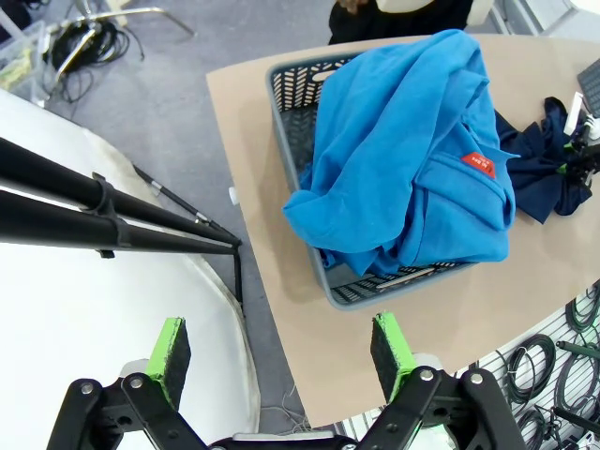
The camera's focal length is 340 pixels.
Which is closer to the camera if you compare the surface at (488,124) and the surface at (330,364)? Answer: The surface at (488,124)
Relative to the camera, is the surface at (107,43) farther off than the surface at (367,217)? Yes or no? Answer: Yes
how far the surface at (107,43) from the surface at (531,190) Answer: 1.842 metres
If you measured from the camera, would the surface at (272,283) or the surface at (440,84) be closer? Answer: The surface at (440,84)
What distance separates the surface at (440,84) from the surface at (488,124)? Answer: 0.150 metres
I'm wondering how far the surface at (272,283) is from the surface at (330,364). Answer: 0.152 metres
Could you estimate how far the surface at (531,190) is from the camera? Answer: 0.497 metres
